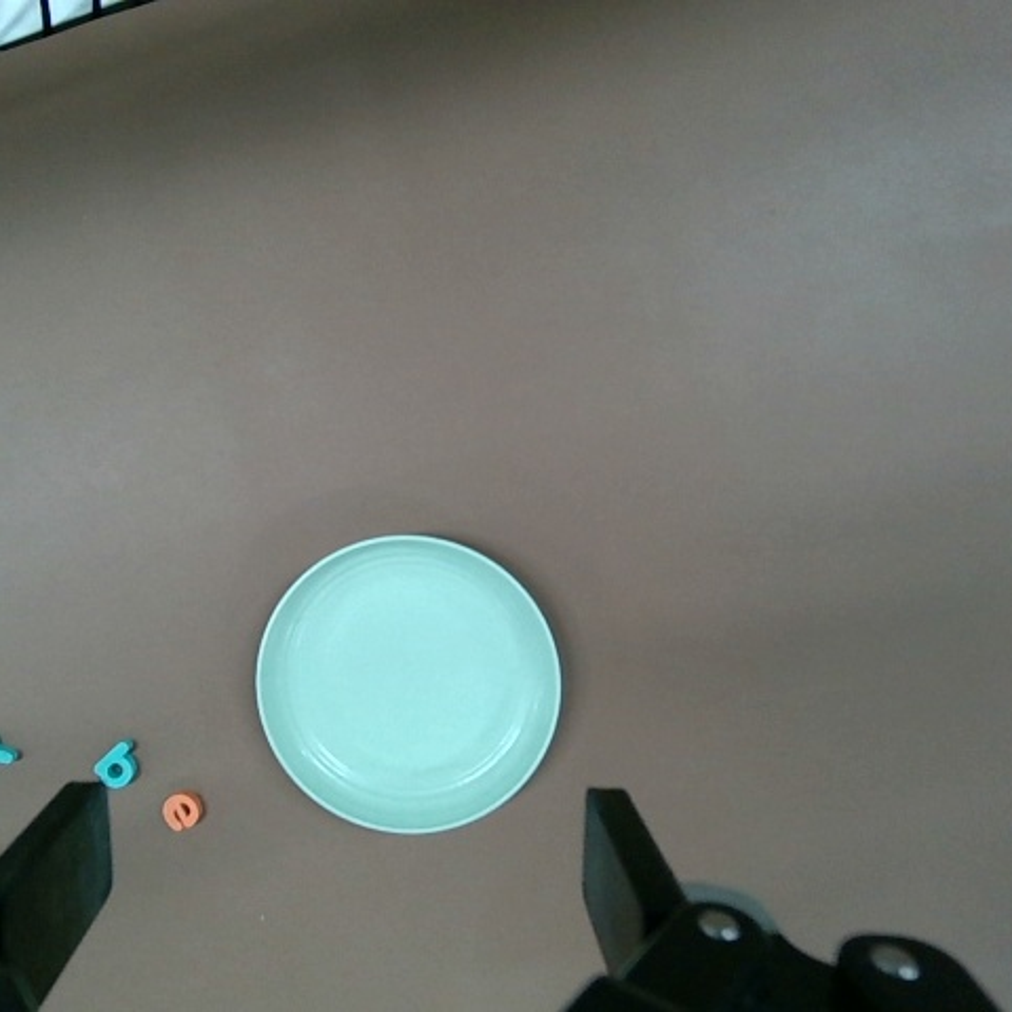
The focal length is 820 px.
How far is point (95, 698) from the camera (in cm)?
57.1
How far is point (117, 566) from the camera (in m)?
0.563
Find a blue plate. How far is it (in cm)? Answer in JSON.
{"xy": [410, 675], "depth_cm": 54.9}
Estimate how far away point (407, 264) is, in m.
0.534
